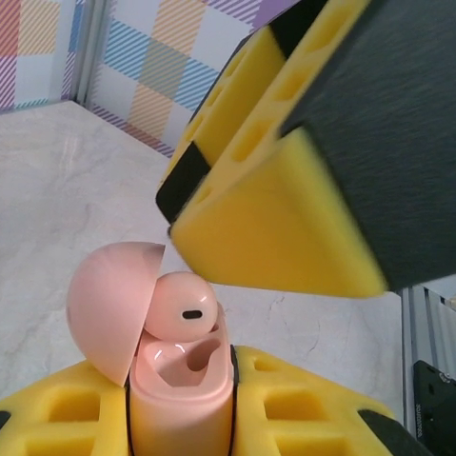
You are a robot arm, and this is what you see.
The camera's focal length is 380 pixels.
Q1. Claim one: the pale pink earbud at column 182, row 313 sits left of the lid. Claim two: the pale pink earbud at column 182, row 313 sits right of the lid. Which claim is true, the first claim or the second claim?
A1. The second claim

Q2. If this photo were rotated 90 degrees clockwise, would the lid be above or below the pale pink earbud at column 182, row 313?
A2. Above

